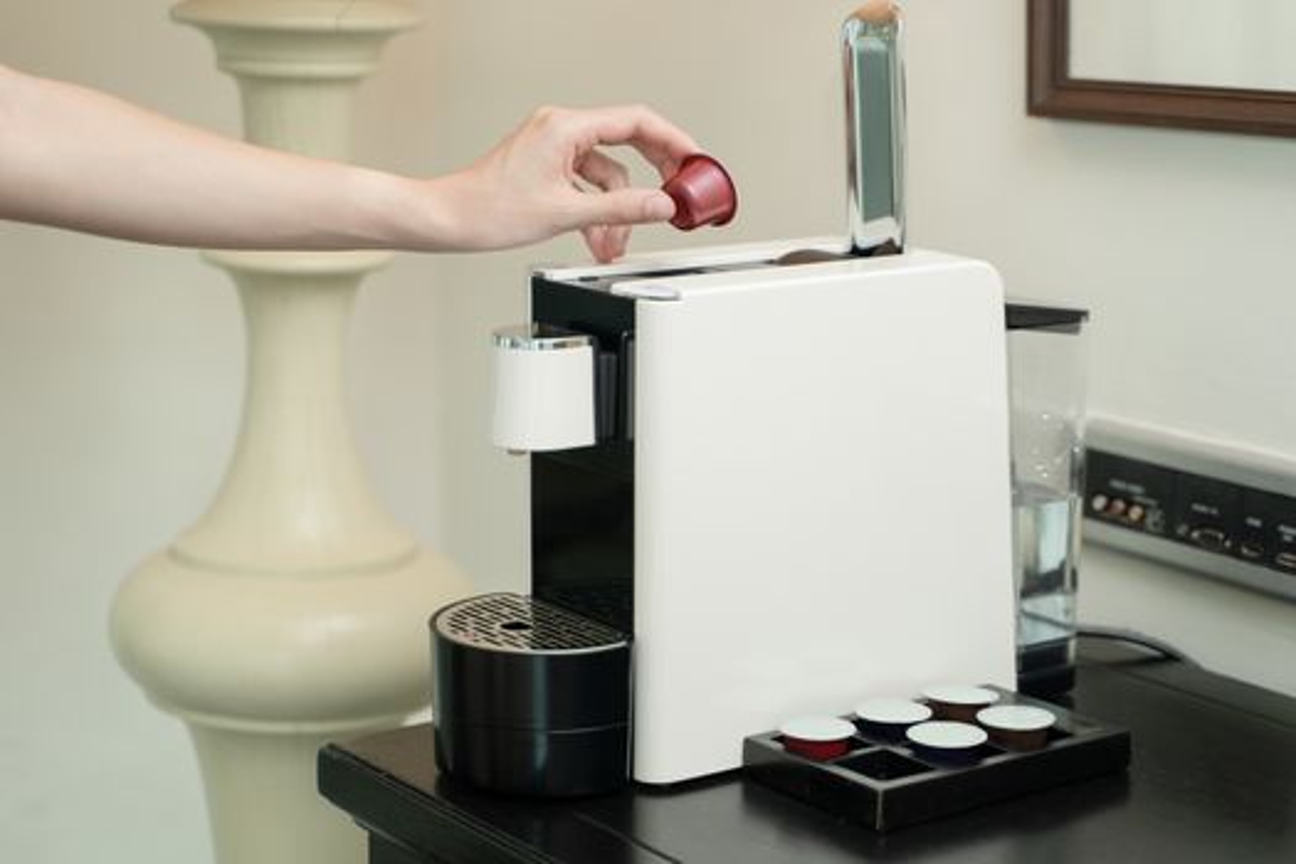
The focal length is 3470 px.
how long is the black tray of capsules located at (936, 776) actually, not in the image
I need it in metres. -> The actual length of the black tray of capsules located at (936, 776) is close to 0.18 m.
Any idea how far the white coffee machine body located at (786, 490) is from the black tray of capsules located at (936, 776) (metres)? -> A string stretched from the white coffee machine body located at (786, 490) to the black tray of capsules located at (936, 776) would measure 0.16 m.
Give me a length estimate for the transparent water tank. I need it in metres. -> Tip to tip, the transparent water tank measures about 0.20 m.
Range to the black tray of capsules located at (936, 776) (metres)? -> The range from the camera to the black tray of capsules located at (936, 776) is 1.60 m.
